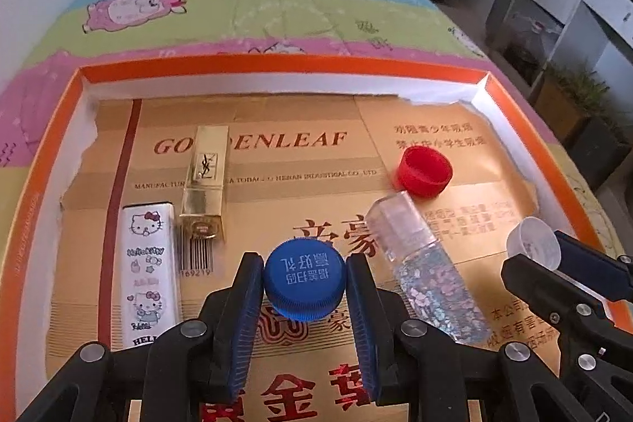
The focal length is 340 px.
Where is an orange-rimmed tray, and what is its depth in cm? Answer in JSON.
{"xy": [258, 64], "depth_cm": 20.5}
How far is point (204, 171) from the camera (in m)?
0.153
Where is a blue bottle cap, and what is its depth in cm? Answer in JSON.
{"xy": [305, 285], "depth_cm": 11.1}
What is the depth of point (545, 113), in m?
1.108
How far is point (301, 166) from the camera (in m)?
0.187
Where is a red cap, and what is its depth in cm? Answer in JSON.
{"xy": [424, 171], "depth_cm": 19.0}
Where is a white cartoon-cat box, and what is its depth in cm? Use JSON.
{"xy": [147, 278], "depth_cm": 12.3}
